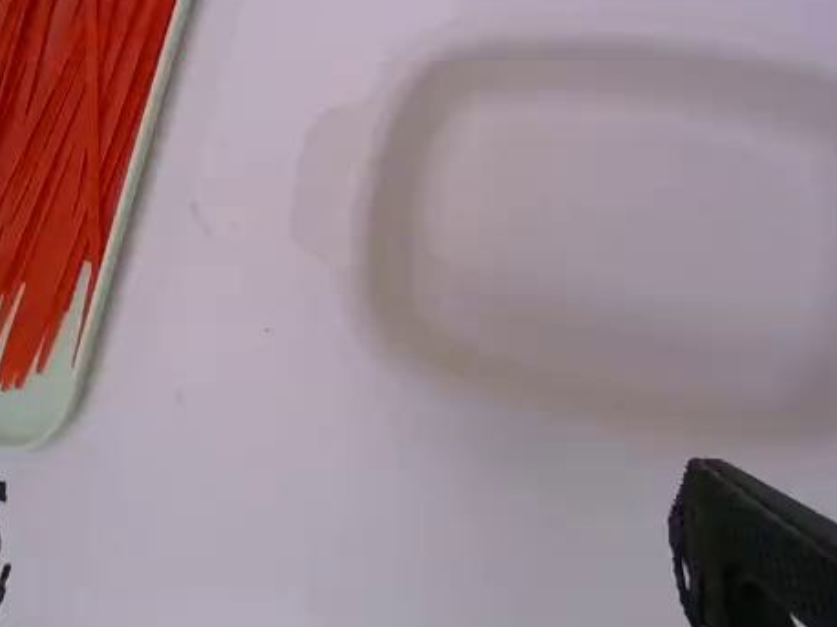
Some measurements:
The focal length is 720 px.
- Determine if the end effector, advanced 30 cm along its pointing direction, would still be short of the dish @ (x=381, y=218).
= no
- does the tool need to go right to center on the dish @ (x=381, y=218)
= yes
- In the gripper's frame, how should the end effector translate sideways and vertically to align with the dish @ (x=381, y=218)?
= right by 1.7 cm, down by 4.1 cm
